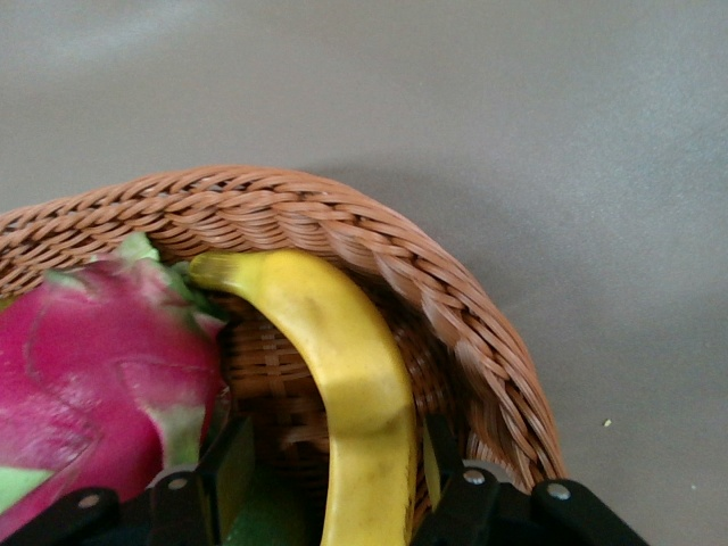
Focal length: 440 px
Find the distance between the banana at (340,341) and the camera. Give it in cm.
17.7 cm

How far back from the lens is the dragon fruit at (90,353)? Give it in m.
0.157 m

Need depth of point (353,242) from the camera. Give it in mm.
160 mm

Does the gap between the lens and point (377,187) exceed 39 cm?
no

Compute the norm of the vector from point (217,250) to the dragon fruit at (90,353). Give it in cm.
6.3 cm

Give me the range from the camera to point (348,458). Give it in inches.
6.8 in

